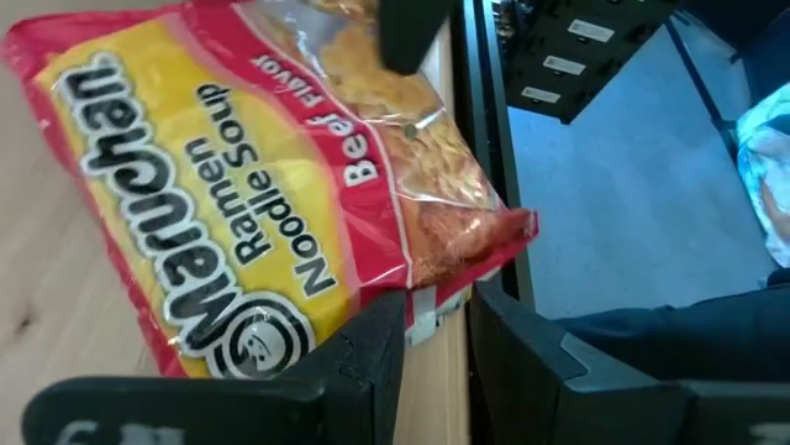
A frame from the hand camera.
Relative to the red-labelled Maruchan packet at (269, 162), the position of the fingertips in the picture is lower.
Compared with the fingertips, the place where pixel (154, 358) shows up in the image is lower.
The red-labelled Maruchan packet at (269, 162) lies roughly 5.8 cm from the fingertips.
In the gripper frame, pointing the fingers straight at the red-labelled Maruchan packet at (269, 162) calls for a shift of 4.6 cm to the left and 3.4 cm up.
